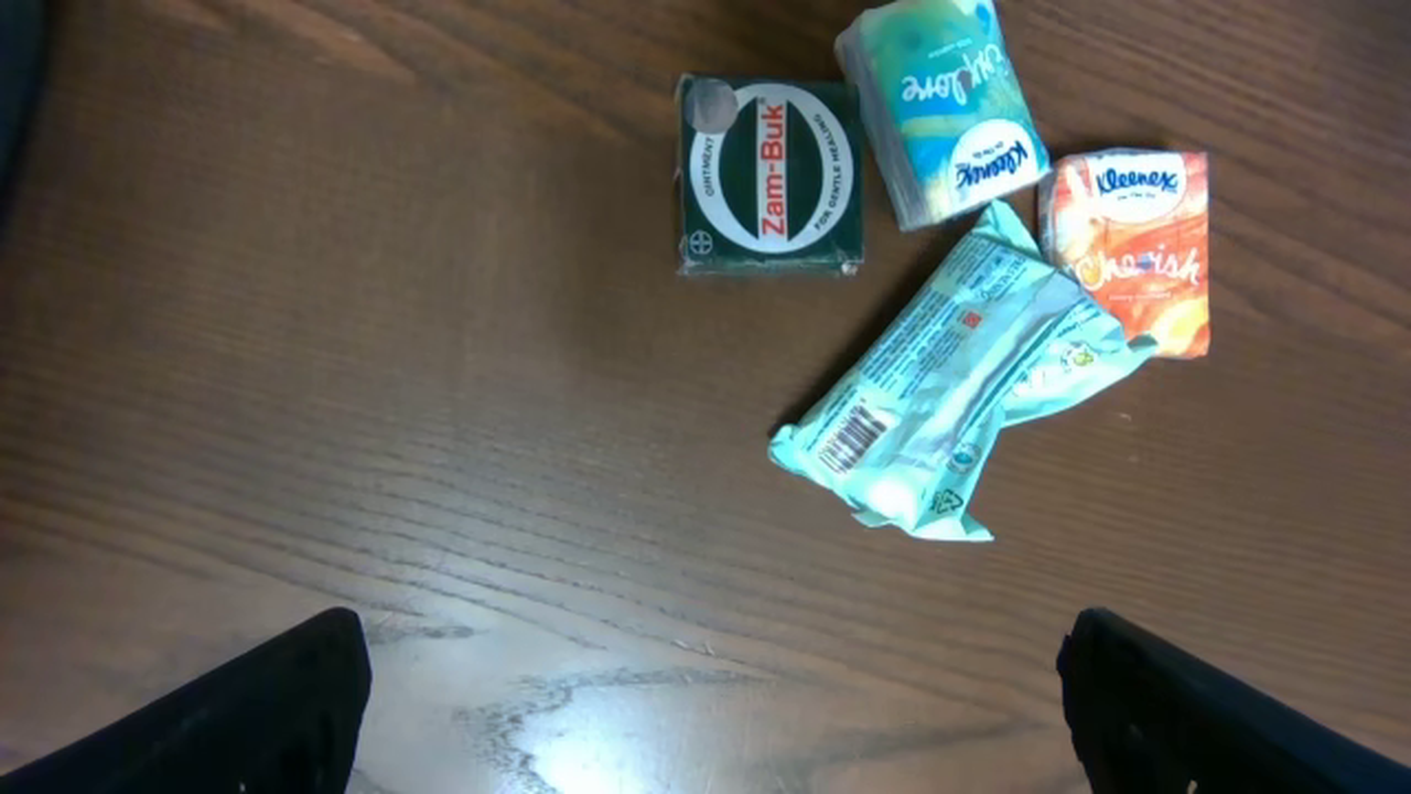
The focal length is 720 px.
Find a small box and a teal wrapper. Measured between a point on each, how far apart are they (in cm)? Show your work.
Small box: pixel (772, 133), depth ≈ 23.8 cm
Teal wrapper: pixel (1002, 349), depth ≈ 24.1 cm
Offset in the image plane ≈ 10.6 cm
Depth offset = 24.1 − 23.8 = 0.3 cm
Total distance = √(offset in the image plane² + depth offset²) = √(10.6² + 0.3²) = 10.6 cm
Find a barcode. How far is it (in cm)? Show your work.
Location: (865, 428)
Opposite edges: (828, 467), (872, 415)
Size in the image = √((872 − 828)² + (467 − 415)²) = 68 px
Physical size ≈ 2.3 cm
Distance = focal length × physical size / size in the image = 720 × 2.3 / 68 = 24.4 cm
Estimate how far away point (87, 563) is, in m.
0.235
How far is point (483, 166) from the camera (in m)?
0.249
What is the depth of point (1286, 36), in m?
0.292
